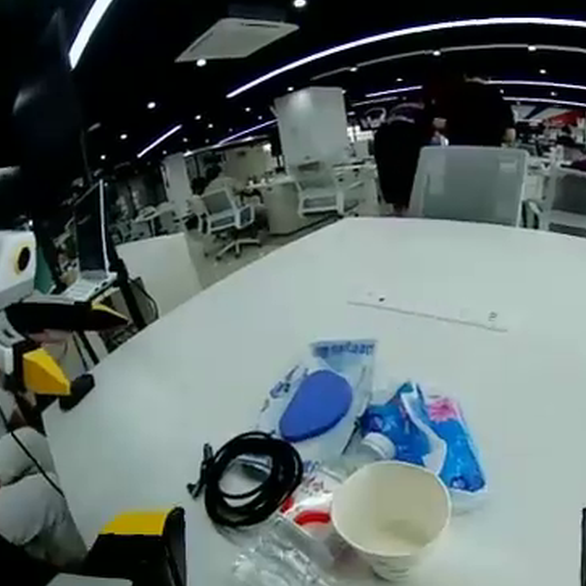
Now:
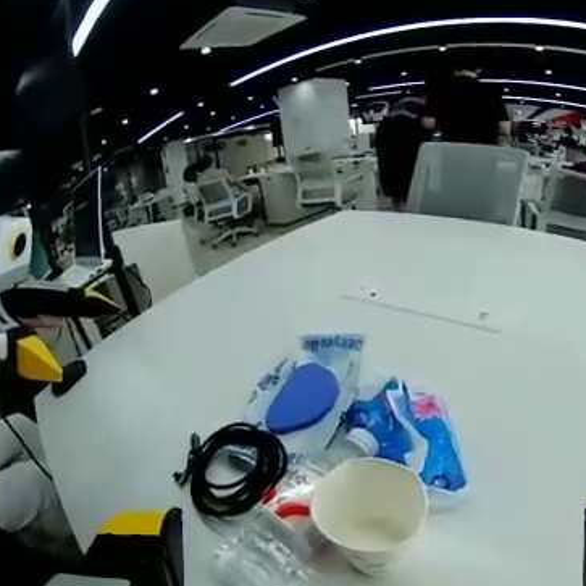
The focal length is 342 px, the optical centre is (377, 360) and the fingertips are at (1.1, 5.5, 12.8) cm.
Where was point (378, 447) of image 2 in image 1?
[395, 451]
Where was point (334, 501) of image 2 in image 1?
[354, 506]
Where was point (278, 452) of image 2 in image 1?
[293, 460]
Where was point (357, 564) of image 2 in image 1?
[379, 570]
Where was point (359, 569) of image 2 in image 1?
[380, 574]
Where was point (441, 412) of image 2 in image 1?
[456, 414]
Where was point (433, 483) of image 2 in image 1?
[452, 485]
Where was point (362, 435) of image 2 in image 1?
[378, 440]
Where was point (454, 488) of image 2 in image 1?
[473, 489]
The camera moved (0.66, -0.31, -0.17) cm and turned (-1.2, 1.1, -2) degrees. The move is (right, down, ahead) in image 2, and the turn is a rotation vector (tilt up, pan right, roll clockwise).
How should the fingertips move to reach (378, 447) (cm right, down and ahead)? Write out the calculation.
In image 1: (395, 451)
Lens distortion: small
Without the rotation = (395, 451) rotated by (1.2, -1.1, 2) degrees = (385, 444)
Disparity in x = 385 - 378 = 7 px, too small to triangulate
Depth by eye ~ 32.1 cm
Right of the camera ~ 0.1 cm
Down from the camera ~ 8.4 cm
Offset = (right, down, depth) - fingertips = (0.1, 8.4, 32.1) - (1.1, 5.5, 12.8) = (-1.0, 2.9, 19.3) cm
Is that point where the fingertips would close? no
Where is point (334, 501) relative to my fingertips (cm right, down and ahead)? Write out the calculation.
In image 1: (354, 506)
Lens distortion: small
Without the rotation = (354, 506) rotated by (1.2, -1.1, 2) degrees = (343, 497)
Disparity in x = 343 - 334 = 9 px, too small to triangulate
Depth by eye ~ 23.1 cm
Right of the camera ~ -3.1 cm
Down from the camera ~ 10.2 cm
Offset = (right, down, depth) - fingertips = (-3.1, 10.2, 23.1) - (1.1, 5.5, 12.8) = (-4.2, 4.7, 10.3) cm
Is that point where the fingertips would close? no
